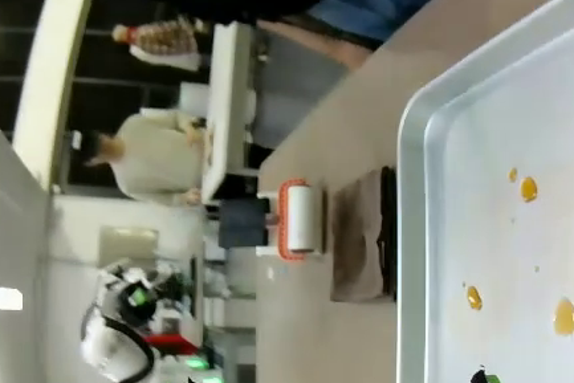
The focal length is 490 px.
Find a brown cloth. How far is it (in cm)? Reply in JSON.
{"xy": [365, 203], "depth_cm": 62.7}
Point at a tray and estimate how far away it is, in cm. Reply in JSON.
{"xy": [545, 102], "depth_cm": 34.4}
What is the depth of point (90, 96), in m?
5.055
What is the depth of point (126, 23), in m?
5.201
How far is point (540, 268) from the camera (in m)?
0.347
